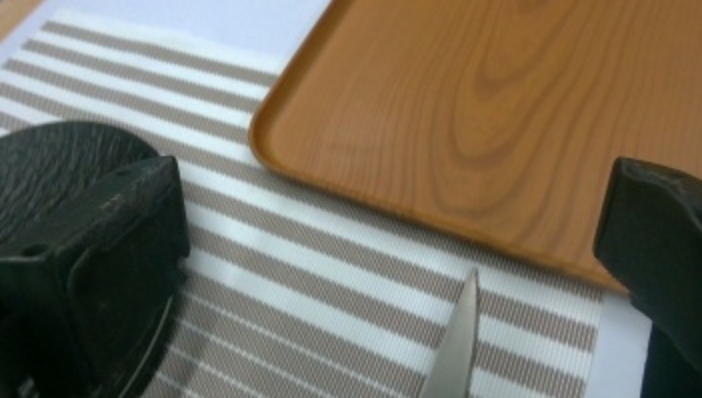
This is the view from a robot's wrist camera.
The estimated depth of pixel 235,369 from the camera is 20.5cm.
The range from the camera to the knife blade at 451,361 is 18.7cm.
From the knife blade at 451,361 to pixel 669,59 it is 20.7cm.
The depth offset of pixel 37,33 relative to pixel 241,89 is 7.7cm.
Measured from the camera, the farther of pixel 263,329 and pixel 239,169 is pixel 239,169.
The camera sees pixel 669,59 at a depth of 23.7cm.
From pixel 263,329 to pixel 37,33 it is 33.9cm.
The depth of pixel 215,63 is 30.6cm.
